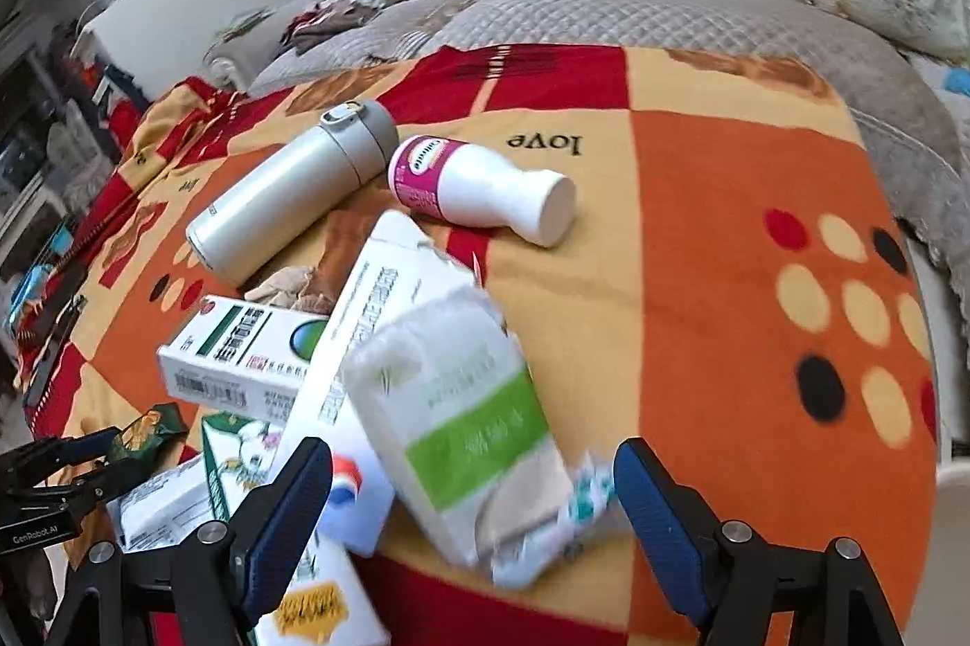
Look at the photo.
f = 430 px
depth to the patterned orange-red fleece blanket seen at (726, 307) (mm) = 175
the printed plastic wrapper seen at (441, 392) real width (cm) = 5.2
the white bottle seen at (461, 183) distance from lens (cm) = 22.0
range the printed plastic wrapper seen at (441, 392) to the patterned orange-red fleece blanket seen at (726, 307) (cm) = 14.3
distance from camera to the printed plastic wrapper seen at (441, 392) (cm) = 12.3
